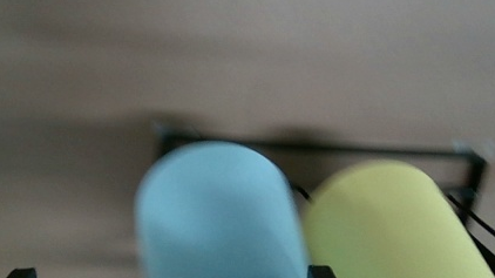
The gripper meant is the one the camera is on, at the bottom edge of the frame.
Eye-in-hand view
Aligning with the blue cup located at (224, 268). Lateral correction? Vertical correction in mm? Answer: Move the gripper 18 millimeters right and 4 millimeters up.
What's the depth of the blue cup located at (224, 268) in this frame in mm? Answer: The blue cup located at (224, 268) sits about 162 millimeters away.
